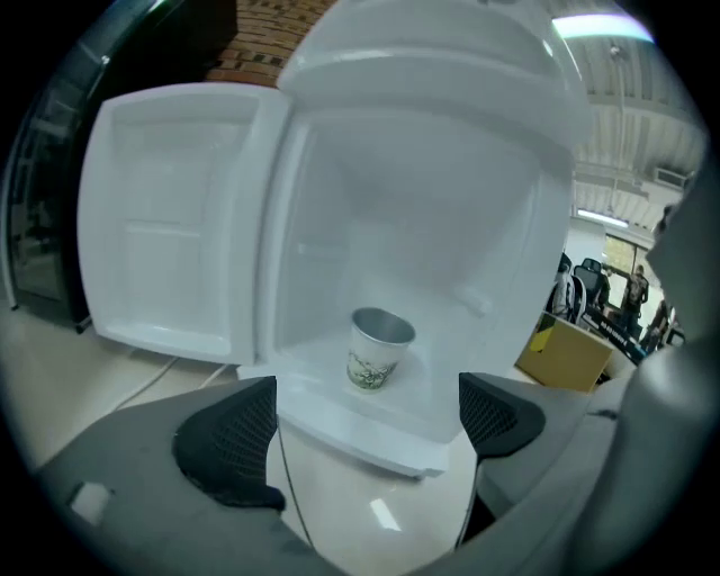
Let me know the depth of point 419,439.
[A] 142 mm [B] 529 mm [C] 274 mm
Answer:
A
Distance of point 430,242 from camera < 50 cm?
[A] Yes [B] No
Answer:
A
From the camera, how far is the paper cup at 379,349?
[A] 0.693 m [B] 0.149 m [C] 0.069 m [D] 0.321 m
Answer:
B
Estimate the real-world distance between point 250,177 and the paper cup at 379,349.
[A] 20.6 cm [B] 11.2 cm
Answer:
A
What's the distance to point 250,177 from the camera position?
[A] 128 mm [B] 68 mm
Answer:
A
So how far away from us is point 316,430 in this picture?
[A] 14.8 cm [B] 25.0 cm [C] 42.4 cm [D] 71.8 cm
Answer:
A
